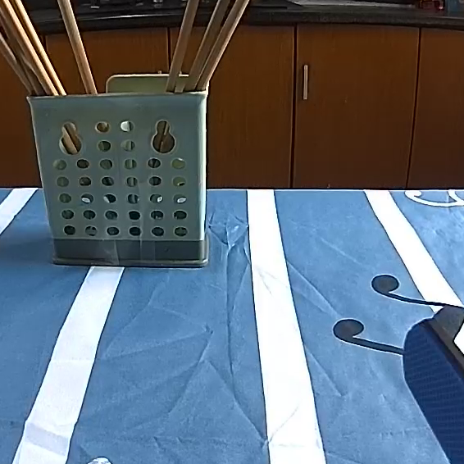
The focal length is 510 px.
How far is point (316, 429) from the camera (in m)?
0.244
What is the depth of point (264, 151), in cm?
159.4
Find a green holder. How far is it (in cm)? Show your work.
Pixel: (125, 199)
Opposite edges: (117, 75), (118, 266)
Apparent size = sqrt((118 - 117)^2 + (266 - 75)^2) = 191 px
True size: about 15.6 cm
Distance = focal length * true size / apparent size = 510 * 15.6 / 191 = 41.7 cm
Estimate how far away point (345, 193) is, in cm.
53.8
